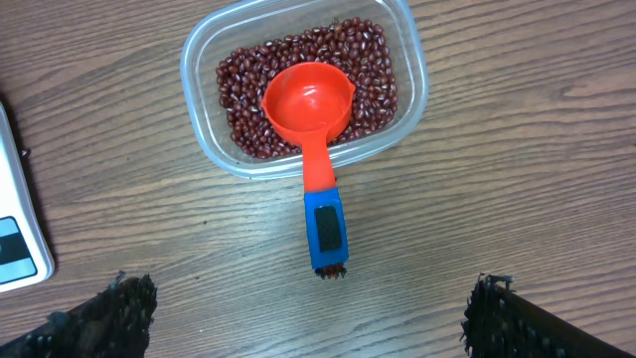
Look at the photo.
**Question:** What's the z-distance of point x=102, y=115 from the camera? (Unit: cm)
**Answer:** Depth: 29.0 centimetres.

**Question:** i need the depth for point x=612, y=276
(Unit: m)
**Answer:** I'd estimate 0.284 metres.

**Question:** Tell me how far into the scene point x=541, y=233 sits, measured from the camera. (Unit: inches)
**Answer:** About 11.2 inches from the camera.

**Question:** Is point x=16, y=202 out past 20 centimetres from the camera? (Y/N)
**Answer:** Y

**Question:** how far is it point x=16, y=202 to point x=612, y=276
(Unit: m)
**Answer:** Just about 0.523 metres.

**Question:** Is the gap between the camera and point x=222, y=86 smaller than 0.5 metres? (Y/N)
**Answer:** Y

